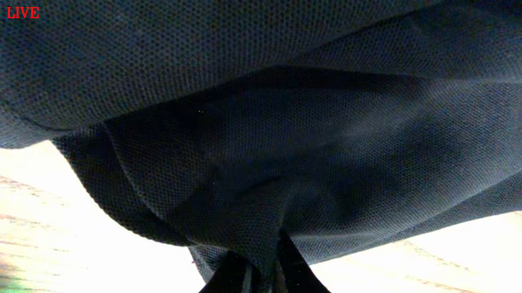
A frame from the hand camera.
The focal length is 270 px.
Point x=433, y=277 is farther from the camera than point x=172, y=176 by 7 cm.
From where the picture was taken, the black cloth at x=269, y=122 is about 8 cm away.
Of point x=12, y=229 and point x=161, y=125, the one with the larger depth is point x=12, y=229.
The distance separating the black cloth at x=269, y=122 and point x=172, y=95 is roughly 3 cm.
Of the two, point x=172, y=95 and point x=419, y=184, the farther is point x=419, y=184.
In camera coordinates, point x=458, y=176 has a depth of 9 cm.
